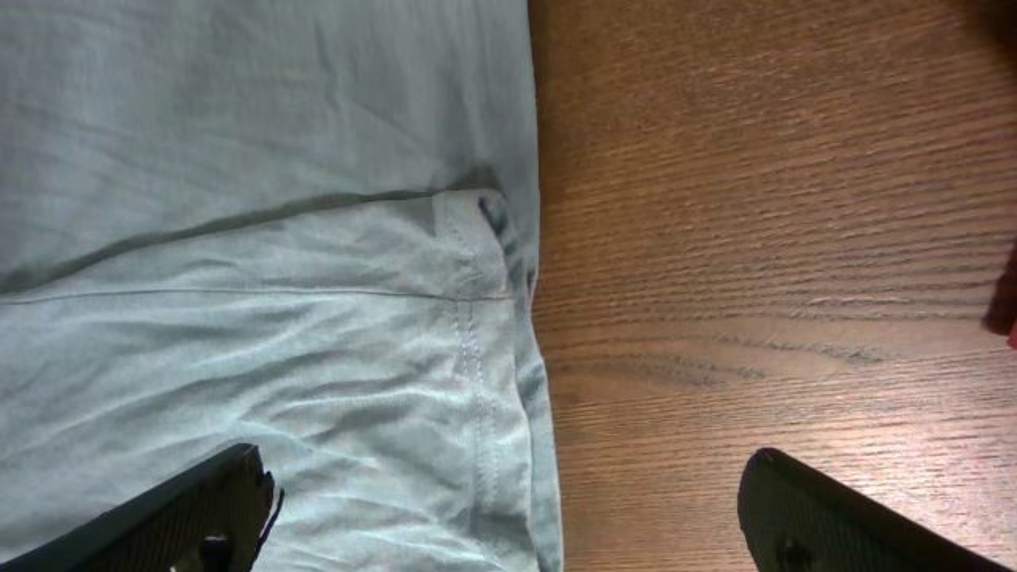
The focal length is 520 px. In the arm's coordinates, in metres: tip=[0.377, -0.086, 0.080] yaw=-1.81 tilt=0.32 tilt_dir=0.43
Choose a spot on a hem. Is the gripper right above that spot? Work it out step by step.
Hem: pixel (475, 350)
Spot straight below the gripper: (555, 340)
Error right in the image ≈ -0.027 m
Error up in the image ≈ -0.003 m
Image right, in the arm's axes = (cos(yaw), sin(yaw)) = (cos(-1.81), sin(-1.81)) = (-0.237, -0.972)
Image up, in the arm's axes = (-sin(yaw), cos(yaw)) = (0.972, -0.237)
Move = error right × image right + error up × image up = -0.027 × (-0.237, -0.972) + (-0.003) × (0.972, -0.237) = (0.003, 0.027) m
Target = tip + move = (0.377, -0.086) + (0.003, 0.027) = (0.380, -0.059) m
Length of the move = √(0.003² + 0.027²) = 0.027 m
Lined up (within 0.02 m)? 0.027 ≥ 0.02, so no
